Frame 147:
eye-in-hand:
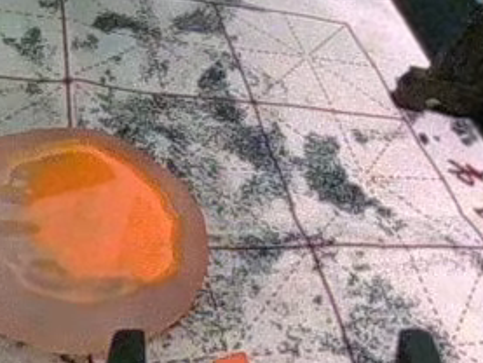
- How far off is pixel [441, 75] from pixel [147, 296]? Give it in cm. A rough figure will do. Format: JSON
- {"result_cm": 24}
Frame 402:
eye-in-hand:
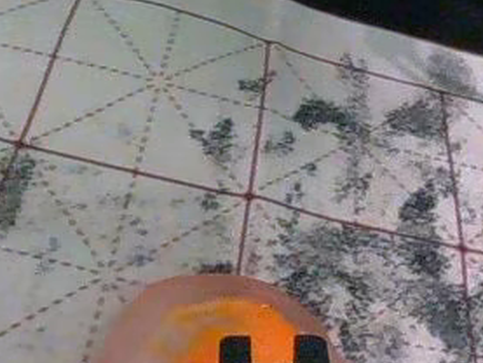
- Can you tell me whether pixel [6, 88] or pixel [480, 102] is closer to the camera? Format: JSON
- {"result": "pixel [6, 88]"}
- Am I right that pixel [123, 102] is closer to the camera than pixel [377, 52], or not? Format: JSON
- {"result": true}
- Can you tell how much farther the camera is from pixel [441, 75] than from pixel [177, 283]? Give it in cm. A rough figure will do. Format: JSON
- {"result_cm": 12}
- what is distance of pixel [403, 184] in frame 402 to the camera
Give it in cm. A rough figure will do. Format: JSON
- {"result_cm": 32}
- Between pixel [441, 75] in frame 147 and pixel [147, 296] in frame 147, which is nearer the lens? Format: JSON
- {"result": "pixel [147, 296] in frame 147"}
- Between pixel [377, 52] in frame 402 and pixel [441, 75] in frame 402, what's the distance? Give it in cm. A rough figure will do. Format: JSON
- {"result_cm": 4}
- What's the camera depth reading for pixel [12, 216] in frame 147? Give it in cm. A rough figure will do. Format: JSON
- {"result_cm": 25}
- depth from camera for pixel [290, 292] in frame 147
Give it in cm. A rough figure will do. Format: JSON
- {"result_cm": 28}
